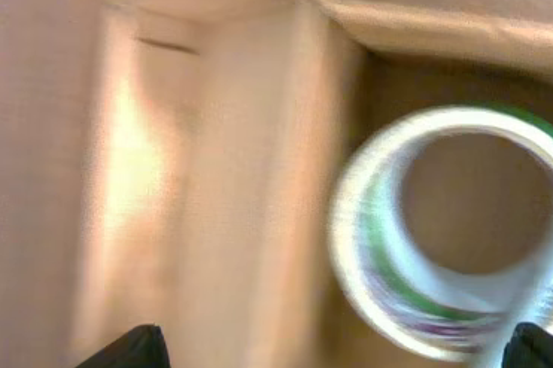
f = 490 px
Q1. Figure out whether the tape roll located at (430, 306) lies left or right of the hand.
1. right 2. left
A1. 1. right

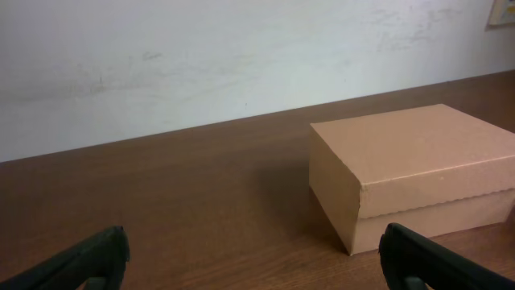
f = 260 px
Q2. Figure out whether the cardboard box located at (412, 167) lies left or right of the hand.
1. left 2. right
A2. 2. right

